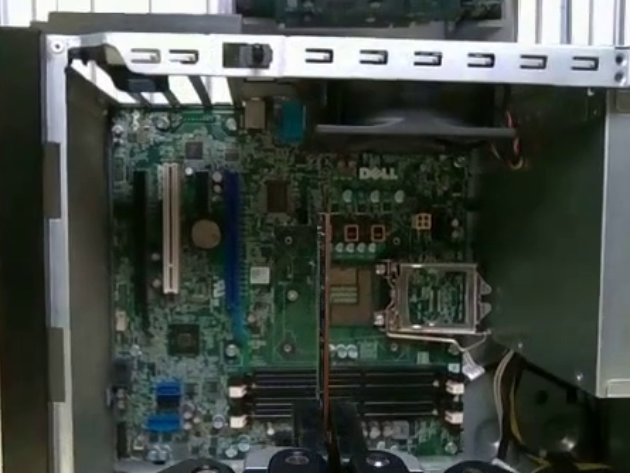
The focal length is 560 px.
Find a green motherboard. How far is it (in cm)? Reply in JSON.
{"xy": [234, 207], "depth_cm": 37.8}
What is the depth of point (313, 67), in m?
0.223
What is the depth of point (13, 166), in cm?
22.2
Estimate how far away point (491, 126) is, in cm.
24.9
